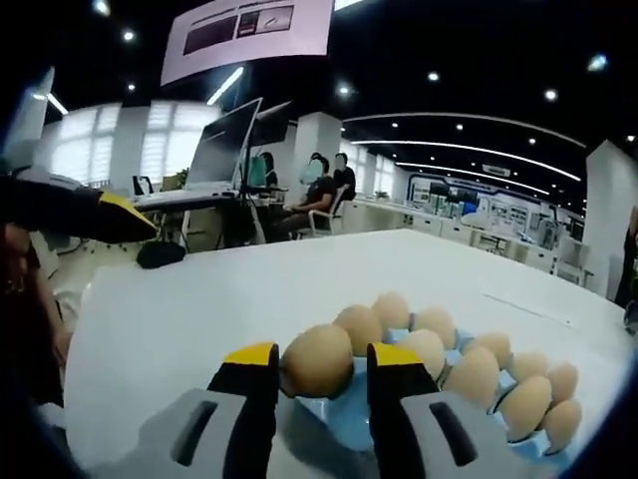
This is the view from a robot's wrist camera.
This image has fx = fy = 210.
If I'm looking through this camera, how far away is the tan egg at 317,361? About 0.10 m
Length of the straight line joining the tan egg at 317,361 and the blue egg tray at 344,424? About 0.04 m
Between the large monitor at 224,140 and the blue egg tray at 344,424, which is at greater depth? The large monitor
Answer this for the image: the surface at 333,290 closer to the camera than the surface at 346,177? Write 1 for yes and 0 for no. 1
Determine whether the surface at 207,286 or the surface at 403,185 is closer to the camera. The surface at 207,286
How far away does the surface at 323,147 sit from the point where this was shot? About 4.01 m
Range to the surface at 205,117? About 3.17 m
